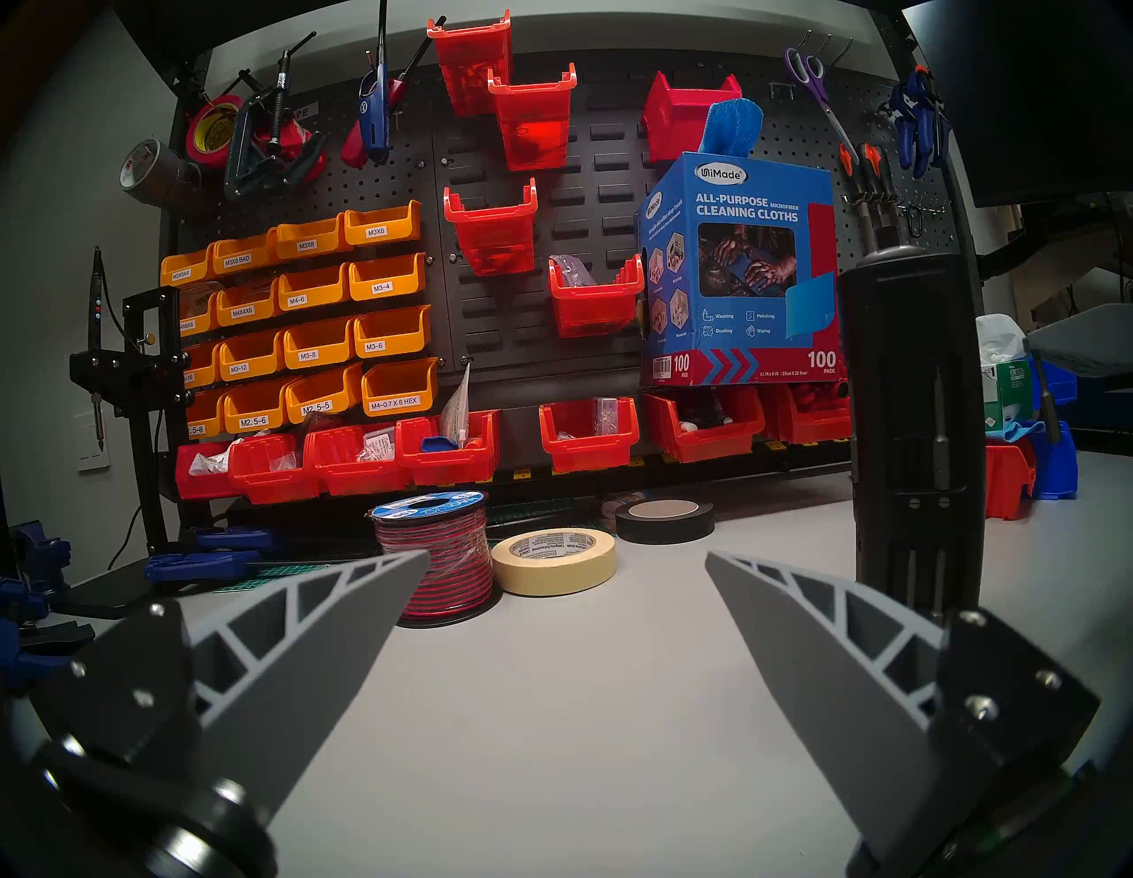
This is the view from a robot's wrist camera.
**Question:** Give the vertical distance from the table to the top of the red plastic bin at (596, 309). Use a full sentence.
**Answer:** Measured up from the table, the highest point of the red plastic bin at (596, 309) is at 0.303 m.

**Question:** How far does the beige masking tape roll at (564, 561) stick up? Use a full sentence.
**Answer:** In this pose, the height of the beige masking tape roll at (564, 561) is 0.027 m.

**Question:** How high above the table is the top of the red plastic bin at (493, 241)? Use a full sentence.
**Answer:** The top of the red plastic bin at (493, 241) is 0.398 m above the table.

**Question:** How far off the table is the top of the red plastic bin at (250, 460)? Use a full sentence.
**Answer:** The top of the red plastic bin at (250, 460) is 0.151 m above the table.

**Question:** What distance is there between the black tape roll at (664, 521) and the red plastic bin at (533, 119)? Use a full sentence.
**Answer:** The red plastic bin at (533, 119) lies at a distance from the black tape roll at (664, 521) of about 0.493 m.

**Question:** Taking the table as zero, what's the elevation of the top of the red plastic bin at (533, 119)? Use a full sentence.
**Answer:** Measured up from the table, the highest point of the red plastic bin at (533, 119) is at 0.521 m.

